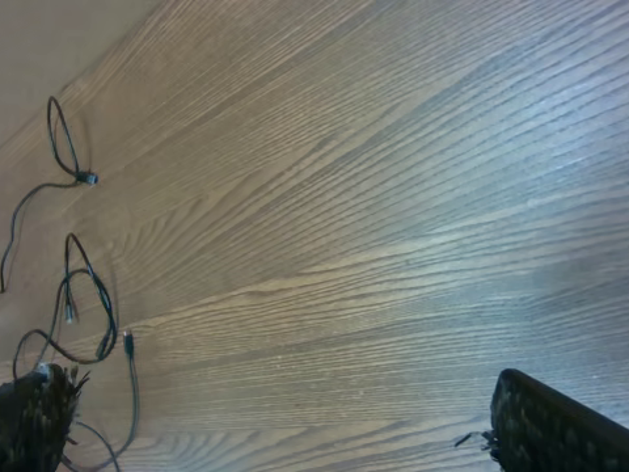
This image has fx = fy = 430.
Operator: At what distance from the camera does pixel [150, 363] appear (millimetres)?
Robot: That's 576 mm.
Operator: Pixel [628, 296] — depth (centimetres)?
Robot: It's 32.1 cm away.
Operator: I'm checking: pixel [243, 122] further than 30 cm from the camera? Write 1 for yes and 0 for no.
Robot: 1
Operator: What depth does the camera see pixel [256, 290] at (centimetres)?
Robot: About 48.0 cm.
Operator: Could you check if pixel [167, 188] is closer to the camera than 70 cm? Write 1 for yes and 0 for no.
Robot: 1
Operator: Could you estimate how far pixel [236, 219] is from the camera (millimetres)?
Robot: 486 mm.
